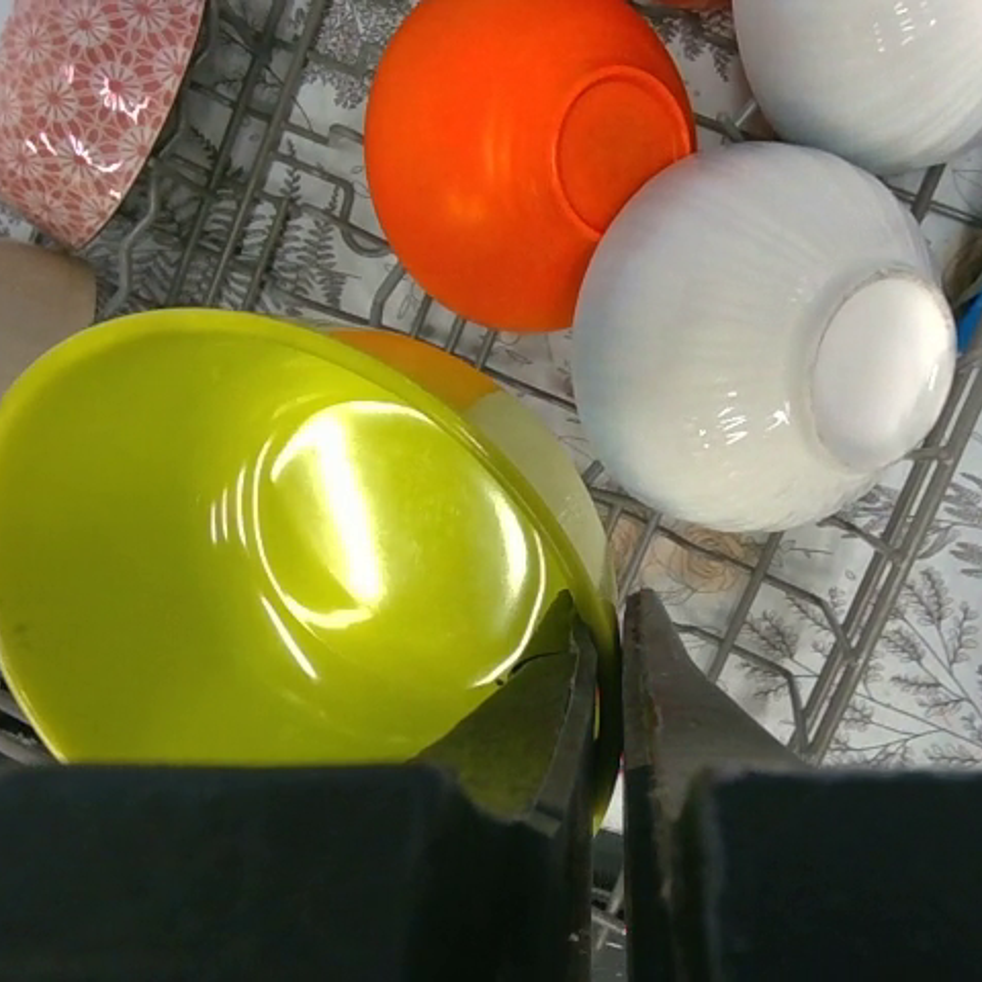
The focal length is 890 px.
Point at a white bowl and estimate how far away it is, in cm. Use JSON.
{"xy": [768, 332], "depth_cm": 22.1}
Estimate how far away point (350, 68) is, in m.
0.34
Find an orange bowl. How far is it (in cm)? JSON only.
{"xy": [526, 103], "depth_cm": 23.7}
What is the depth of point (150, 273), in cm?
36.3
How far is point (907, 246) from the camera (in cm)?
23.4
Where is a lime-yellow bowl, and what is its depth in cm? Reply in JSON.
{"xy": [285, 530], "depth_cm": 18.0}
